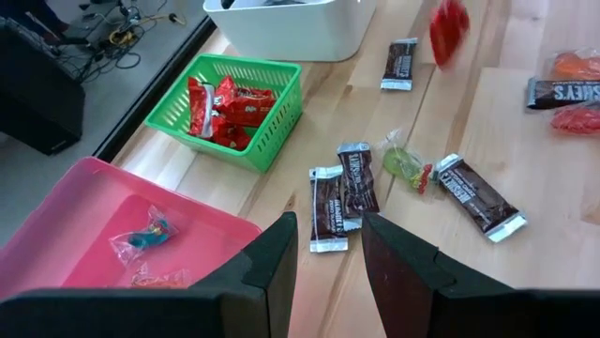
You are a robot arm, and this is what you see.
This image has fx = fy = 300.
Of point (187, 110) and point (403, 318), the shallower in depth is point (403, 318).
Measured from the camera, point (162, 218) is 0.304 m away.
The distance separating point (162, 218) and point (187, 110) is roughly 0.135 m.
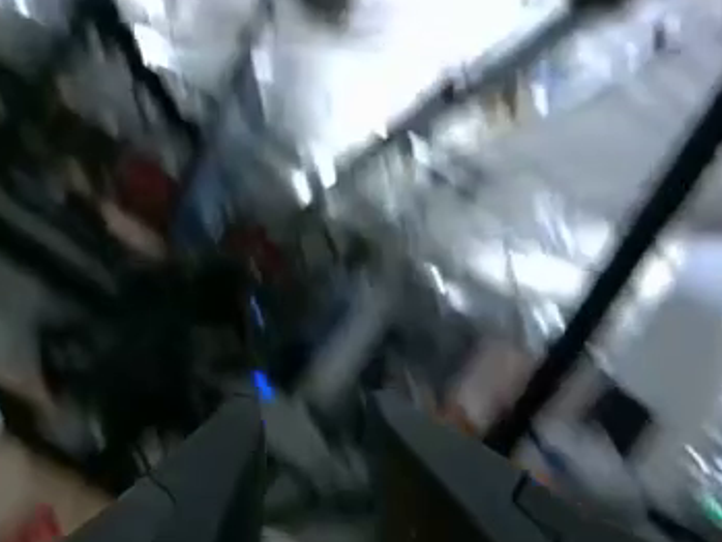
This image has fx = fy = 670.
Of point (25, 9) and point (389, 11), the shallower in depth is point (25, 9).
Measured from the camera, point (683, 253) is 3.226 m away.
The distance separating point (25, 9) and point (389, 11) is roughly 1.612 m.
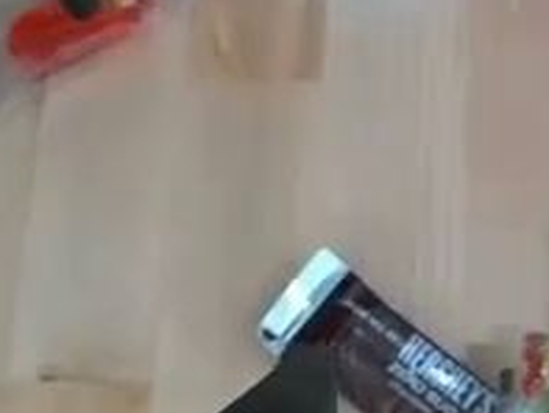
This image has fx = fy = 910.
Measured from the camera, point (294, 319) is 0.251 m away.
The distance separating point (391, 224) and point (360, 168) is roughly 0.020 m.
